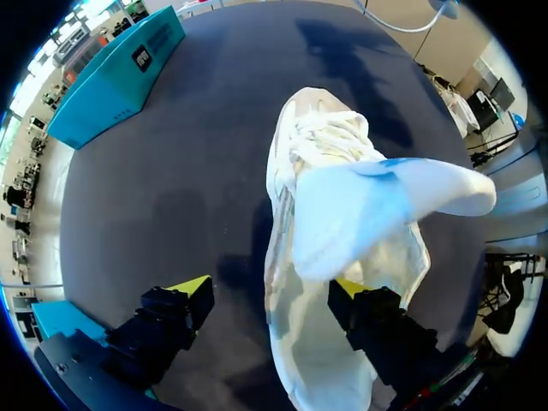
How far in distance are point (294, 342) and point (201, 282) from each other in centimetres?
12.3

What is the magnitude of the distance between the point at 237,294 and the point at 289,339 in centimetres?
7.2

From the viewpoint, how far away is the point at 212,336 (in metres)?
0.164

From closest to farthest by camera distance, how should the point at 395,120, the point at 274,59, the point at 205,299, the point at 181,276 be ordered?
the point at 205,299 < the point at 181,276 < the point at 395,120 < the point at 274,59

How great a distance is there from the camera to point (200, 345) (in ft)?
0.530

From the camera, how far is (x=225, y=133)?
0.209 m

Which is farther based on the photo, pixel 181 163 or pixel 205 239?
pixel 181 163

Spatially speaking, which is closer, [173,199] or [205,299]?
[205,299]

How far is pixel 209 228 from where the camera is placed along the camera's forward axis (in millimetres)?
188

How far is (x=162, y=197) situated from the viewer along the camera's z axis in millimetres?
199

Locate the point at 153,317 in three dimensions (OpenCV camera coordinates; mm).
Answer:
(-49, 44, 53)

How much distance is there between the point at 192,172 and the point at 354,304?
0.209 m

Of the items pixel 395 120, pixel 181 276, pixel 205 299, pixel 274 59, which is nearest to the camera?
pixel 205 299

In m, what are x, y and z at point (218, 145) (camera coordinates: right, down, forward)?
(-0.066, -0.078, 0.206)

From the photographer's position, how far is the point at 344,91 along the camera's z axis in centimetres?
21.4

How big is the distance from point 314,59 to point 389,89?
14.2cm

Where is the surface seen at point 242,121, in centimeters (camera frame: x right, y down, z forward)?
(-3.8, -11.4, 21.1)

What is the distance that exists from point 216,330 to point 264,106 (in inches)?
11.15

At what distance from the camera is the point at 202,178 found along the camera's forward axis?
0.200 m

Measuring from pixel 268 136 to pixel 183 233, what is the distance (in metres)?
0.150

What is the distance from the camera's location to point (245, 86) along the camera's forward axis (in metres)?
0.224

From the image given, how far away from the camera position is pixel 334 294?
0.093 meters

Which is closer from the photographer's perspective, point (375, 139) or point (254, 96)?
point (375, 139)
